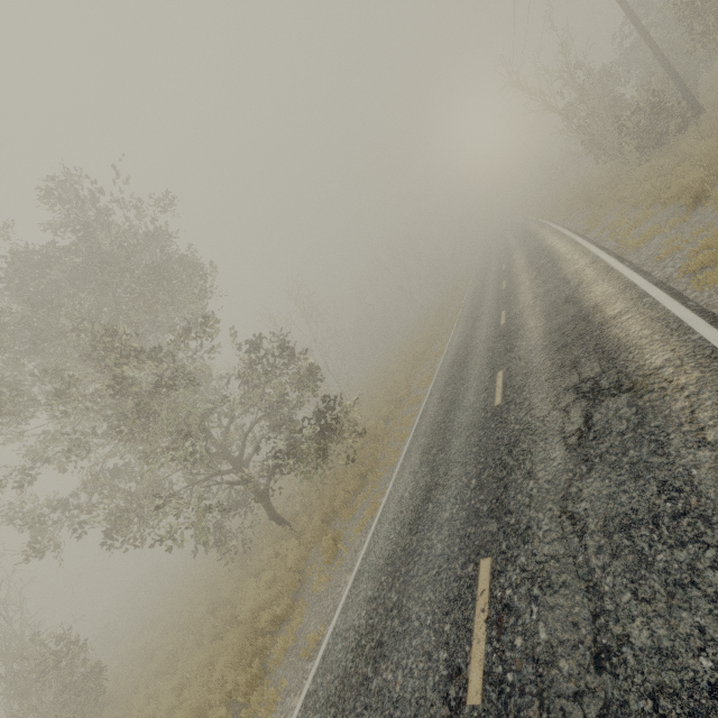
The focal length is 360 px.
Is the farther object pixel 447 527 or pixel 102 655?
pixel 102 655

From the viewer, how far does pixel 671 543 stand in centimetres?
333

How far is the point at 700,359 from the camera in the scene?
487 cm

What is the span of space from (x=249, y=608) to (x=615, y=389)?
10637mm

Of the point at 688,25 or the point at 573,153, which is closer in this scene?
the point at 688,25

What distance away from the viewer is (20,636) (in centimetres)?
1406

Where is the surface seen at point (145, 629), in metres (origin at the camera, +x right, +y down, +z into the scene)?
(-12.59, 15.95, 21.14)

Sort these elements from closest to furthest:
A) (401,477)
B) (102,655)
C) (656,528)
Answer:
1. (656,528)
2. (401,477)
3. (102,655)

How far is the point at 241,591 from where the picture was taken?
41.7 ft

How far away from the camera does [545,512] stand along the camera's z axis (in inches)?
185

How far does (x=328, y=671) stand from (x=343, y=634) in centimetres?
55

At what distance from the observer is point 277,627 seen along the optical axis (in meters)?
8.64

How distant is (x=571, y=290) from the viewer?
421 inches

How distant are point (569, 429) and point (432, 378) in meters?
9.83

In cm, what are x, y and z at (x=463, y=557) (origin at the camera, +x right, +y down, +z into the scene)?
(152, 288, 521)

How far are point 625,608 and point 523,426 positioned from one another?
147 inches

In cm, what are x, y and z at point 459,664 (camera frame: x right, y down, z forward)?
(110, 336, 394)

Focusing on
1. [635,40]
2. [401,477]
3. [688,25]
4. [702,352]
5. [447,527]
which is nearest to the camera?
[702,352]

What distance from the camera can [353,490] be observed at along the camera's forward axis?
11914 mm

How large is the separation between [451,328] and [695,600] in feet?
62.7

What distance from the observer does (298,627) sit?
7895 millimetres

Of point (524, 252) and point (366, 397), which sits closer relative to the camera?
point (524, 252)

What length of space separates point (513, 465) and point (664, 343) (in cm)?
303
